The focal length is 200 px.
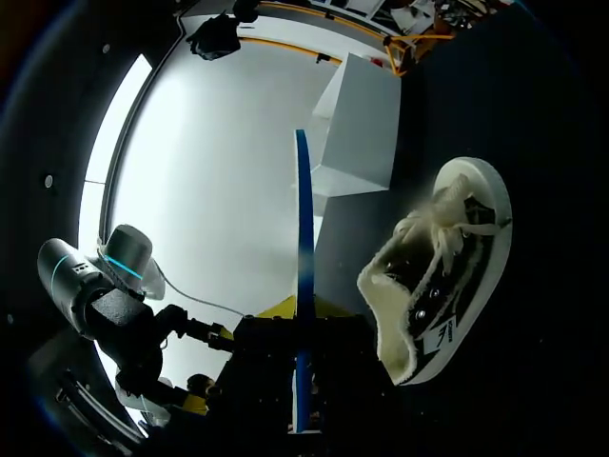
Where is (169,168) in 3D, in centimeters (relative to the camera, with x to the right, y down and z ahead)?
(-110.5, -46.6, 131.9)

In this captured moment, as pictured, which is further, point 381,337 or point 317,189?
point 317,189

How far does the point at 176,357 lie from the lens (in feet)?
4.175

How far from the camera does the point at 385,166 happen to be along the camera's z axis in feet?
1.146

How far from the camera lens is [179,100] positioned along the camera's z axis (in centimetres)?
123.9

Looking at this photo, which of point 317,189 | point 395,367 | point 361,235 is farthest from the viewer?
point 317,189

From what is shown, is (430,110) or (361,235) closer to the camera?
(430,110)

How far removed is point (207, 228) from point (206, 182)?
36.5cm

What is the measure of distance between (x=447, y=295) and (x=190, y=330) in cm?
26.4

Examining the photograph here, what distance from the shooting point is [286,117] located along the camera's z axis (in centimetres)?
140.7

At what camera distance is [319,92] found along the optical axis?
1388mm

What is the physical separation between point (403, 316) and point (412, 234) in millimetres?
74

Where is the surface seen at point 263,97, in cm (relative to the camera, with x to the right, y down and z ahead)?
(-34.1, -103.0, 134.8)

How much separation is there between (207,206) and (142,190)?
2.200 ft

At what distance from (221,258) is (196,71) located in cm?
171.2

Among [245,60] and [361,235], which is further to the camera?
[245,60]

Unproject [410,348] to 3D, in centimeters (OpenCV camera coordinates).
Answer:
(8.4, 9.8, 12.3)

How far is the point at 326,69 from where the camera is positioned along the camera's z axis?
4.424 ft

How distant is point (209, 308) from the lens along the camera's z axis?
4.740 ft

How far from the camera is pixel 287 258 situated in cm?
159.8

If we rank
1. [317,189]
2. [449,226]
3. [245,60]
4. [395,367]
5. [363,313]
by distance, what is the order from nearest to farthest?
[449,226] < [395,367] < [363,313] < [317,189] < [245,60]

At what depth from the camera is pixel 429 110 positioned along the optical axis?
0.253 meters

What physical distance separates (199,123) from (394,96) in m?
1.534
